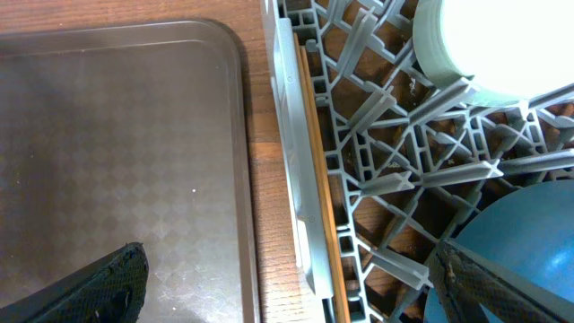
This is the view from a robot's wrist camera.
Would the gripper have to move left or right to meet the brown tray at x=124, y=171? Answer: left
How much further along its pointing direction must the tool tip go to reach the level of the brown tray in cm? A rough figure will do. Answer: 16
